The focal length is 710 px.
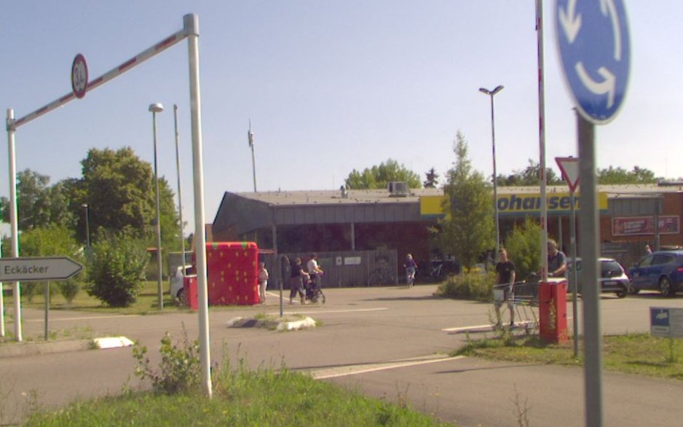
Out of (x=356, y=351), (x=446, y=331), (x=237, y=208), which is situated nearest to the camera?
(x=356, y=351)

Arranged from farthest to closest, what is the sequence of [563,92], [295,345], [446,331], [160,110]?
[160,110] → [446,331] → [295,345] → [563,92]

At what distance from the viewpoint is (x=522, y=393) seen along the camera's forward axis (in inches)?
325

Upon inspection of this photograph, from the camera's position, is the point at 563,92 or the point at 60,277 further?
the point at 60,277

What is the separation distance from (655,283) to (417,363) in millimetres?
19685

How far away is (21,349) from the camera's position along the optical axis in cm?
1135

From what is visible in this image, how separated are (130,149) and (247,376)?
61876 mm

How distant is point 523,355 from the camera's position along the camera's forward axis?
36.3ft

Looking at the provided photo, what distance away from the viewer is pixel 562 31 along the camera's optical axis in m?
2.34

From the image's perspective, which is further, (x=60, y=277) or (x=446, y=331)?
(x=446, y=331)

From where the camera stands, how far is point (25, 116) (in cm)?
1161

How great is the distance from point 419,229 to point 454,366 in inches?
1481

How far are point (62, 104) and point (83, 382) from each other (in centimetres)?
415

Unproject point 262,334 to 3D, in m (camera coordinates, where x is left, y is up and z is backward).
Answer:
(1.60, -2.35, -14.15)

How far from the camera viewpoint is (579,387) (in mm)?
8680

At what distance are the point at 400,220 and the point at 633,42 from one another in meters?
38.8

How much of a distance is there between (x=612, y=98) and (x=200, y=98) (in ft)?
18.4

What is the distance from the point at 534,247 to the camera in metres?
26.9

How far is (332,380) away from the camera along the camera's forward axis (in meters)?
8.72

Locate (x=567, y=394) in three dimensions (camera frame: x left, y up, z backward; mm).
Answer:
(-2541, -1978, -8209)

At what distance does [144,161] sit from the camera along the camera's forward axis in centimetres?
6568

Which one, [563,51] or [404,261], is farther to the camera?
[404,261]

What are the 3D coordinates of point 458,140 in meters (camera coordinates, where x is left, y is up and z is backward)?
(-5.09, 3.04, -32.24)
